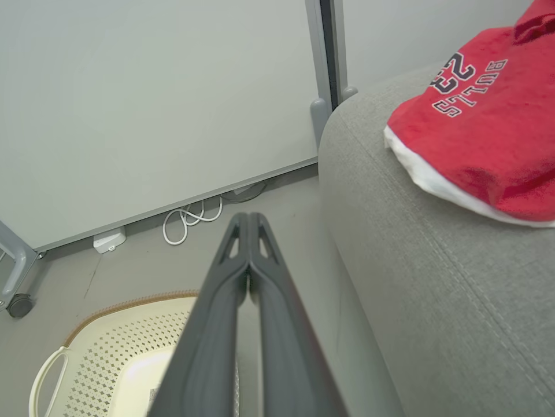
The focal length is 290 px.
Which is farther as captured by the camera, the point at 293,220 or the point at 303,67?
the point at 293,220

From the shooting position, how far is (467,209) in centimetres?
22.7

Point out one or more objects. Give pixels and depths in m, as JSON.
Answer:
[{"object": "garment", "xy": [500, 131], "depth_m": 0.197}]

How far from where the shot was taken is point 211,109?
25.71 inches

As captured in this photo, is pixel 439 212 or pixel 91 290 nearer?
pixel 439 212

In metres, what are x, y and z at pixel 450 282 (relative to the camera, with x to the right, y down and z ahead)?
(0.124, 0.054, 0.213)

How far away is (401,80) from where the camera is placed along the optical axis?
41.7cm

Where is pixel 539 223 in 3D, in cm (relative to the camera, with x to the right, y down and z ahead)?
(17.0, 1.0, 19.3)

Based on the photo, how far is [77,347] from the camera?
451 millimetres

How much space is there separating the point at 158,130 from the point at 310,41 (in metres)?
0.400

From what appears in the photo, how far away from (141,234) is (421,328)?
0.823m

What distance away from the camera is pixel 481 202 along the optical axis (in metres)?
0.201

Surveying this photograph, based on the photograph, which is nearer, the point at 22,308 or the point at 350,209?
the point at 350,209

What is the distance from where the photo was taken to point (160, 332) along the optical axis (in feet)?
1.700

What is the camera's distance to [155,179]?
0.736 metres

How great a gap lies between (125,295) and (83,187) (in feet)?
1.006

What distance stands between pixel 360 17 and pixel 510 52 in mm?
476

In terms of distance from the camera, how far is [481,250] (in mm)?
207
